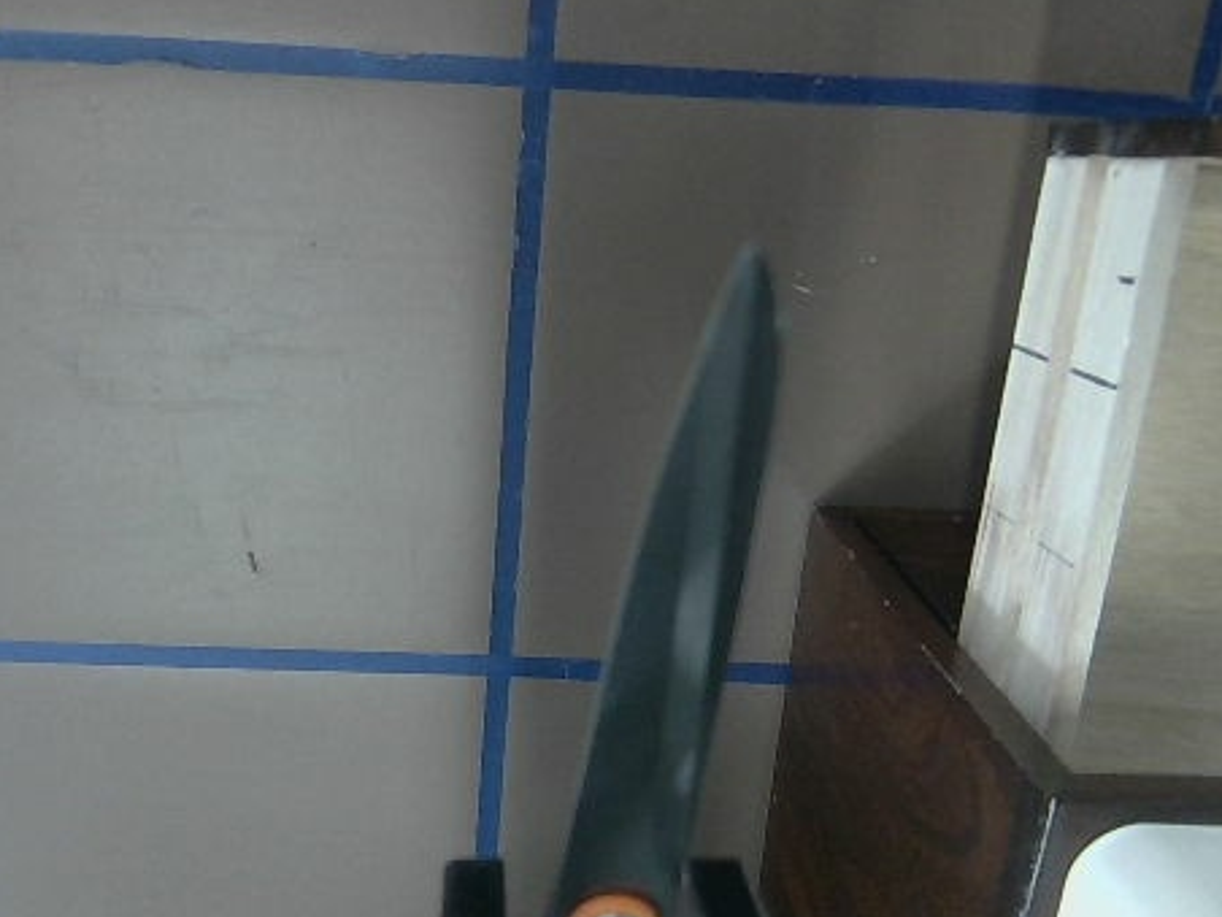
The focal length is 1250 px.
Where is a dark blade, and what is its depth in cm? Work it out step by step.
Position in the image: (631, 834)
Opposite edges: (616, 638), (725, 661)
Size in pixels = √((725 - 616)² + (661 - 638)²) = 111 px
Real size ≈ 1.2 cm
Depth = focal length · real size / size in pixels = 1250 · 1.2 / 111 = 13.5 cm
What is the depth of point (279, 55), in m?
0.441
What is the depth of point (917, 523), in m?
0.493
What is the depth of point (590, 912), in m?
0.144
